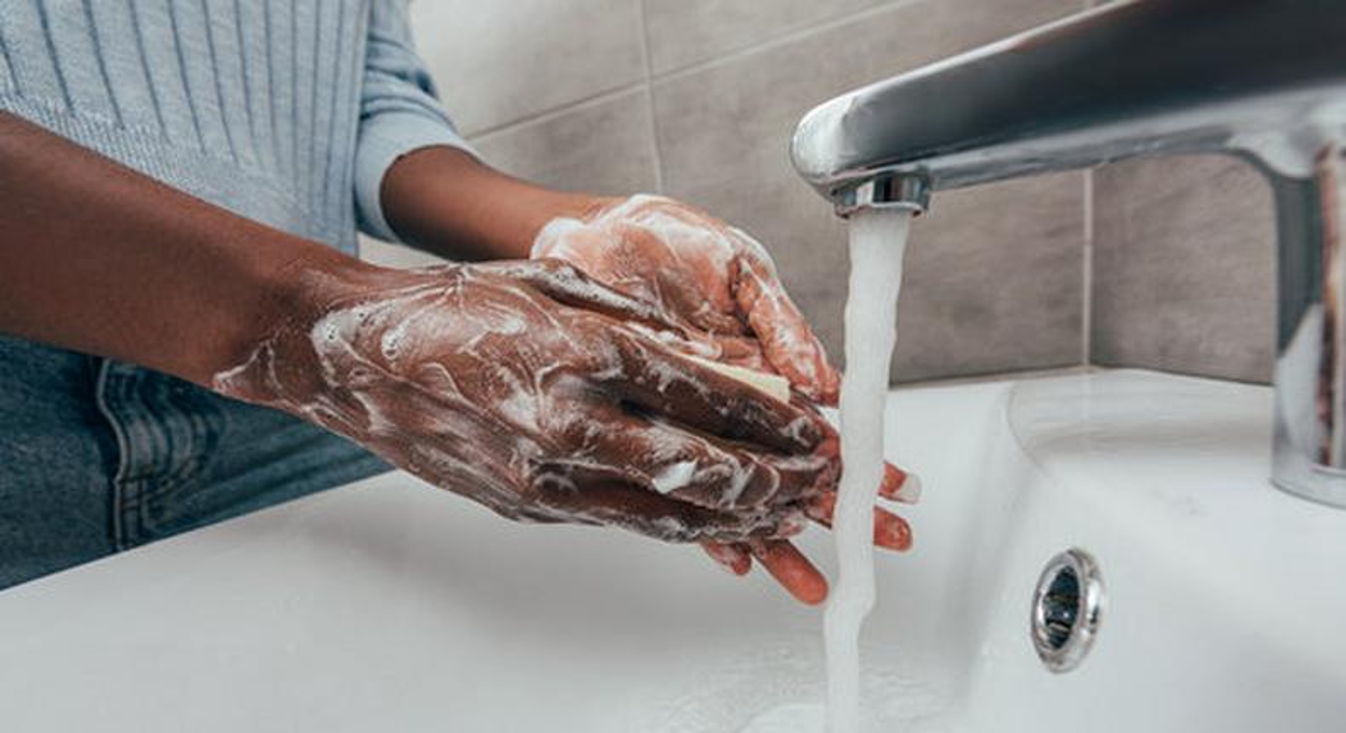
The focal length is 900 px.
| the drain cover seen at [1067, 609] len | 3 centimeters. |
| the drain cover seen at [1067, 609] depth value | 23 centimeters. |
